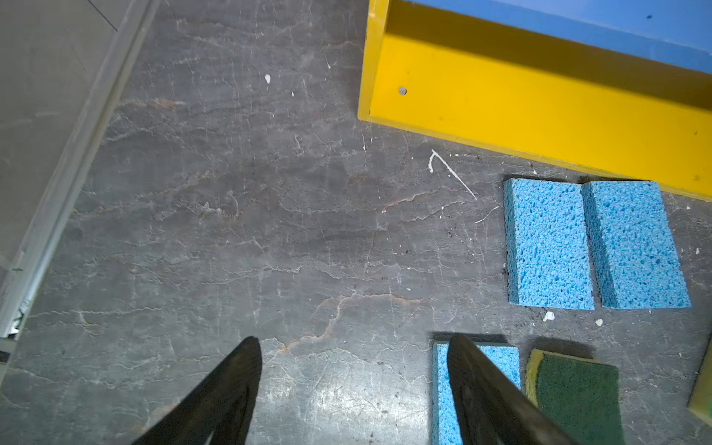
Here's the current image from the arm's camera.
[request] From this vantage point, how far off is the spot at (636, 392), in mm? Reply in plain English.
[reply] Close to 238 millimeters.
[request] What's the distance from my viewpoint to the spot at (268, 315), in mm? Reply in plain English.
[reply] Approximately 234 millimeters.
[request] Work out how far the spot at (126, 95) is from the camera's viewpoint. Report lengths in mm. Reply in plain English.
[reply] About 272 millimeters from the camera.
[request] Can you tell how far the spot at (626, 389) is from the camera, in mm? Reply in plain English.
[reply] The camera is 238 millimeters from the spot at (626, 389).
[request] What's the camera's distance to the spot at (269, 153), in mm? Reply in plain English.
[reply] Roughly 266 millimeters.
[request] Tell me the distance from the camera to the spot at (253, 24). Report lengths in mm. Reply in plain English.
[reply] 298 millimeters from the camera.
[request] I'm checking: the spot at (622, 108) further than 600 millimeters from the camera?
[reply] no
